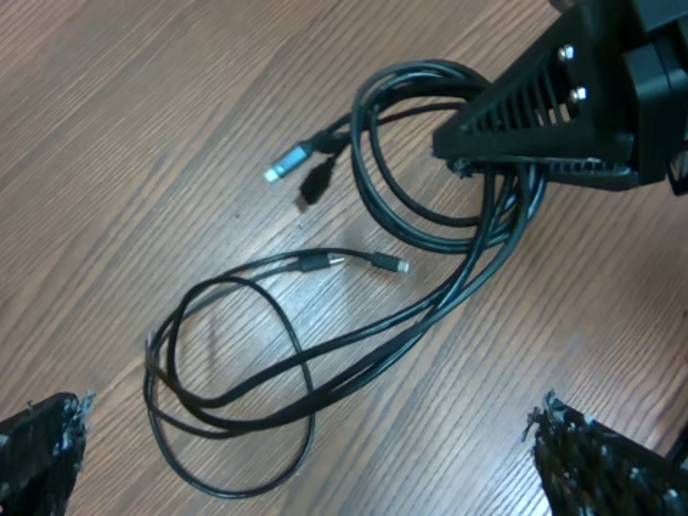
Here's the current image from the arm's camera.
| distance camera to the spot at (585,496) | 8.4 centimetres |
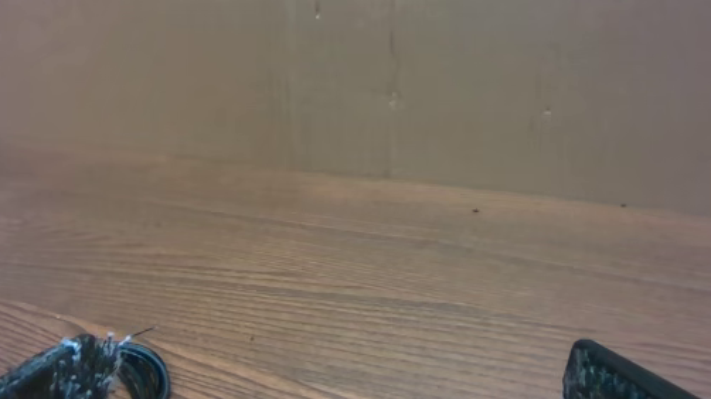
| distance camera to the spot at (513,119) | 57.1 centimetres |
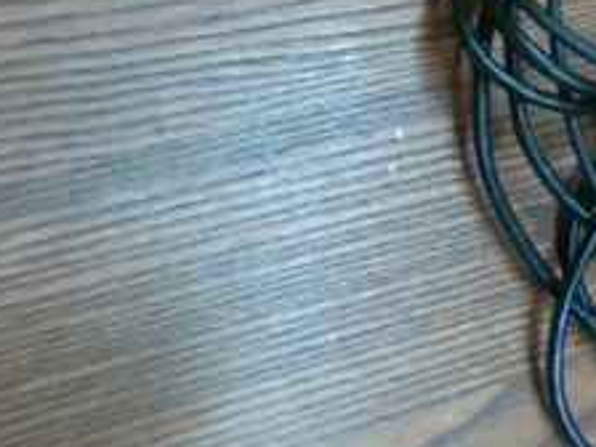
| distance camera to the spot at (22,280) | 23.3 centimetres |
